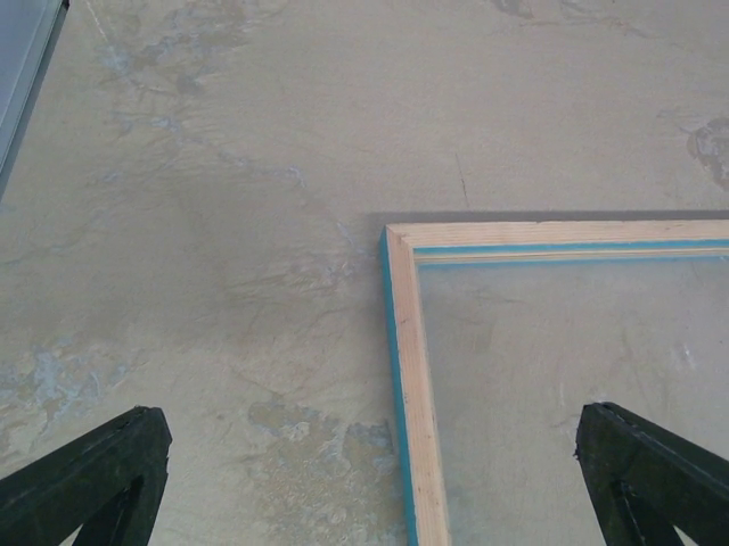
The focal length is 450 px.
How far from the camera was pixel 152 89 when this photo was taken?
0.287 m

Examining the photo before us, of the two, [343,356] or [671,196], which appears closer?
[343,356]

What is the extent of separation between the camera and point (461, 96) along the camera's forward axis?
314 millimetres

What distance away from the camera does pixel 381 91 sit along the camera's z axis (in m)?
0.307

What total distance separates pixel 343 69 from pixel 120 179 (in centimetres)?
16.4

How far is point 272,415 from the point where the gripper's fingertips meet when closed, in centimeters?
14.0

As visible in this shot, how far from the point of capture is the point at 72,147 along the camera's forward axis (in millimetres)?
265

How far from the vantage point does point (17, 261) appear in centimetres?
23.6

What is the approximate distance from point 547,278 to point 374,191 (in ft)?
0.386

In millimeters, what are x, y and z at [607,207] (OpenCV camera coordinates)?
(160, -44, 293)

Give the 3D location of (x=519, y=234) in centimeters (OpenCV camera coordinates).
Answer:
(8.9, -2.3, 25.6)

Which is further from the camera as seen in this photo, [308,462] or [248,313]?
[248,313]

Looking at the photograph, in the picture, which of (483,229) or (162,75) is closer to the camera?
(483,229)

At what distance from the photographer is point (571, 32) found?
35.2cm

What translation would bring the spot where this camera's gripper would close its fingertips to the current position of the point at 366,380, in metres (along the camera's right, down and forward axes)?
(-0.001, 0.022, 0.138)

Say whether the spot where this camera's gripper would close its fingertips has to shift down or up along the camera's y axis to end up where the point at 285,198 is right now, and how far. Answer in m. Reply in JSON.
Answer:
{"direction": "up", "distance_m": 0.080}

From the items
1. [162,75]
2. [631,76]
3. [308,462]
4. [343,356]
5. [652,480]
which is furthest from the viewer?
[631,76]

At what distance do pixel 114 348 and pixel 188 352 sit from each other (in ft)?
0.121

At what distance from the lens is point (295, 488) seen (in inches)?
8.30

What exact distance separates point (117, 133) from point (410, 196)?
0.606 feet

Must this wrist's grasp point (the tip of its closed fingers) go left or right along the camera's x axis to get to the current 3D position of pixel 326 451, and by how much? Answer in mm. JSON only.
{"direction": "left", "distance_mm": 21}

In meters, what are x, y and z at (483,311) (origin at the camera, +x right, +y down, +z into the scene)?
(0.067, 0.021, 0.255)

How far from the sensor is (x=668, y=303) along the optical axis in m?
0.271

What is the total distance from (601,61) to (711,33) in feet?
0.382

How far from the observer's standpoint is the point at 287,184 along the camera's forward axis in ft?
0.891

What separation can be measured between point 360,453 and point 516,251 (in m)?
0.143

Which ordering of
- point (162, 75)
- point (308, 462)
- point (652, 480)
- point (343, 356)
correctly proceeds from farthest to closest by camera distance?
1. point (162, 75)
2. point (343, 356)
3. point (308, 462)
4. point (652, 480)
